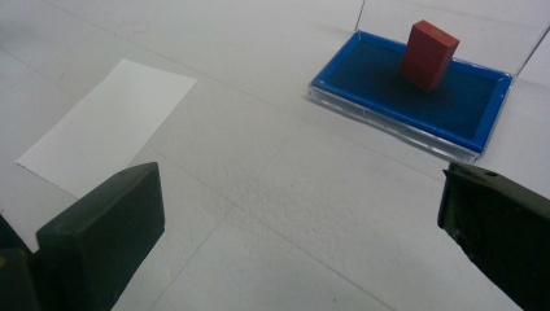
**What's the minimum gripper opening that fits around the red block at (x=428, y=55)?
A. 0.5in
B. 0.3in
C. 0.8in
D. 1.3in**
D

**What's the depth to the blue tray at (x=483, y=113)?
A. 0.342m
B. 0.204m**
B

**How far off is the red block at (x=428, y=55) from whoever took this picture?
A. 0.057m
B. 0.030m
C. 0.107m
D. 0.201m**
D

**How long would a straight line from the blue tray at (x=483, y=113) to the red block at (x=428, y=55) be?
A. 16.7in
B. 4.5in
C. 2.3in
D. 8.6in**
C

